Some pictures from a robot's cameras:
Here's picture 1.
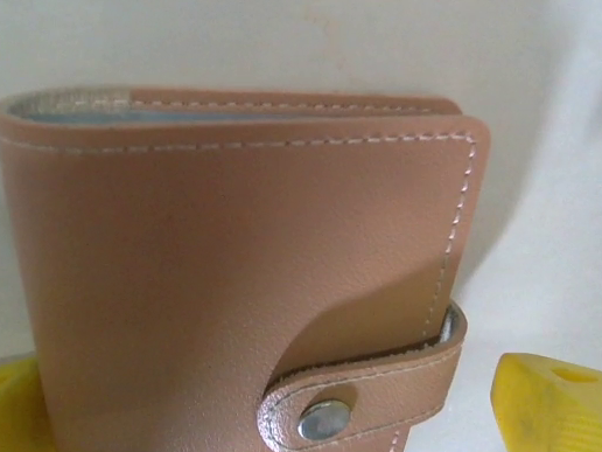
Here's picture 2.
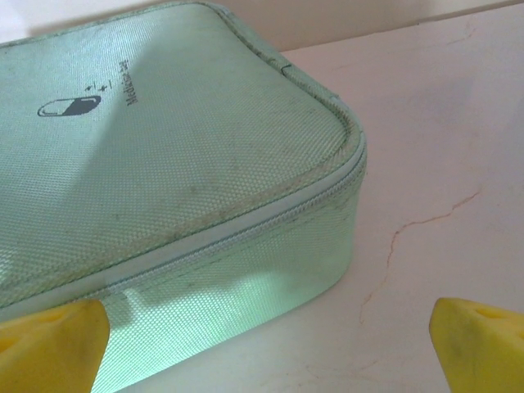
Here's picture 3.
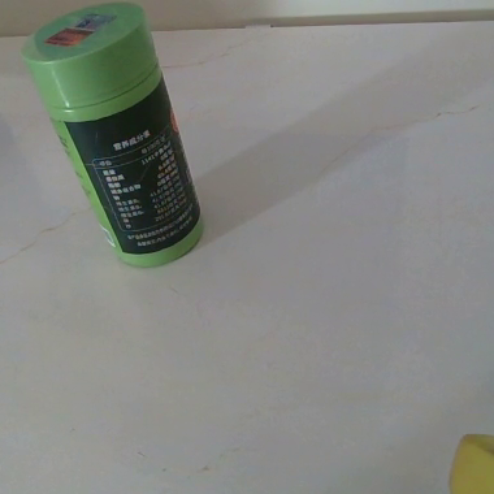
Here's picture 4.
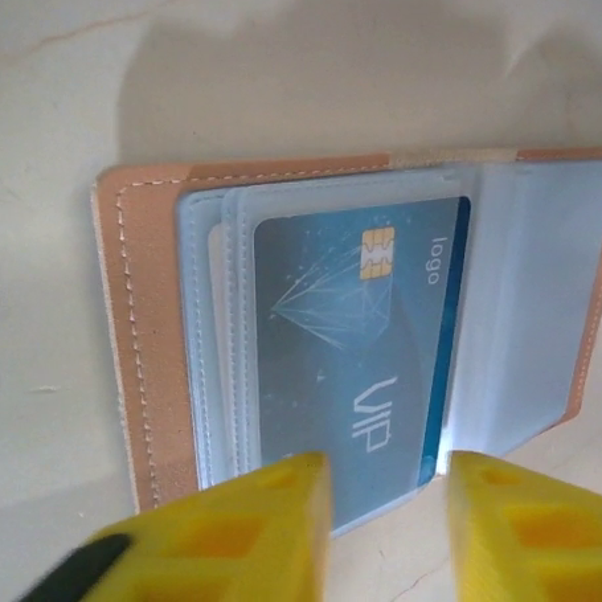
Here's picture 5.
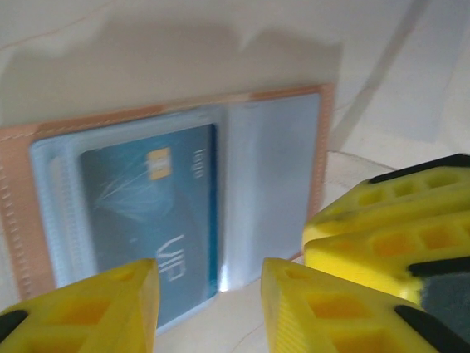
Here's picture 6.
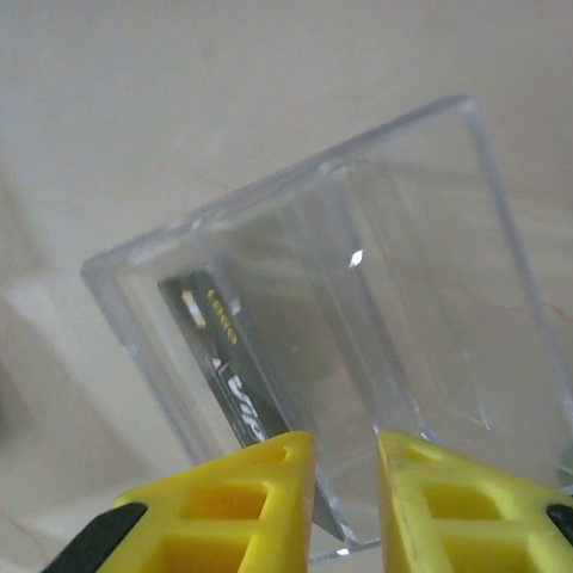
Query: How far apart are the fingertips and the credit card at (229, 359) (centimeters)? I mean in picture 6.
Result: 8.4
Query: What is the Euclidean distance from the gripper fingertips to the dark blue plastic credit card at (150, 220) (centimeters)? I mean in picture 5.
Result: 3.7
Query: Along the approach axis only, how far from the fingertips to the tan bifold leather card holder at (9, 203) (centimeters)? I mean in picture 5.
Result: 1.5
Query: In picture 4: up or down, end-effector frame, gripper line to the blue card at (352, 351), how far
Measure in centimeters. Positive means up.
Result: 0.5
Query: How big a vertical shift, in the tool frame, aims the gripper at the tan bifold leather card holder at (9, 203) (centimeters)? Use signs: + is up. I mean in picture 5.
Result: 1.3
